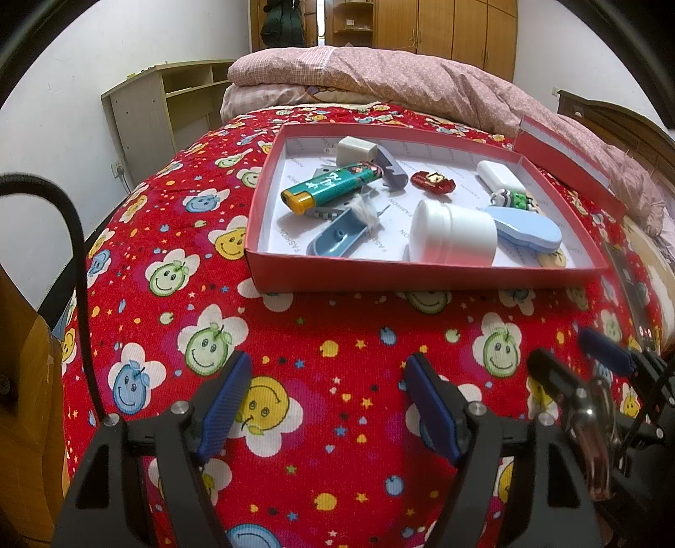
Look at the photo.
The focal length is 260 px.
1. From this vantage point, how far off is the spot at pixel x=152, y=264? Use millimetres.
Around 148 millimetres.
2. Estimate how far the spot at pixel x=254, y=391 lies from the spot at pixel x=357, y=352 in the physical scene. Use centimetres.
Close to 5.3 centimetres.
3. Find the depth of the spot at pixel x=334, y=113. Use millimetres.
401 millimetres.
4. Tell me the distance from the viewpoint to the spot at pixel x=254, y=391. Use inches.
Maybe 4.4 inches.
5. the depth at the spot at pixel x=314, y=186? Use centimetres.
16.0 centimetres.
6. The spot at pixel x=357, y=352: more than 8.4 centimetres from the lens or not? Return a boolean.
True
